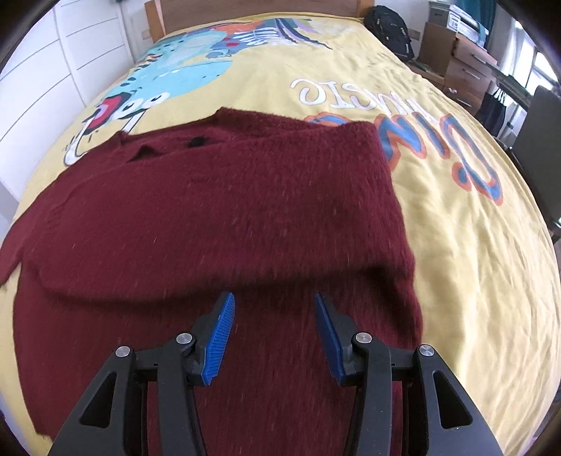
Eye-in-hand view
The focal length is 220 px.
A string stretched from the spot at pixel [175, 87] to the spot at pixel [306, 294] would measure 50 centimetres.
The estimated depth of the spot at pixel [342, 307] from the camera is 13 centimetres.
From the camera's viewpoint, the farther of the spot at pixel [175, 87] and the spot at pixel [256, 235] is the spot at pixel [175, 87].
Straight-line distance, the spot at pixel [173, 241] to the spot at pixel [317, 197]: 11 centimetres.
Looking at the spot at pixel [458, 185] and the spot at pixel [173, 241], the camera sits closer to the spot at pixel [173, 241].
A straight line from the spot at pixel [342, 307] to the spot at pixel [458, 185] would be 21 centimetres long.
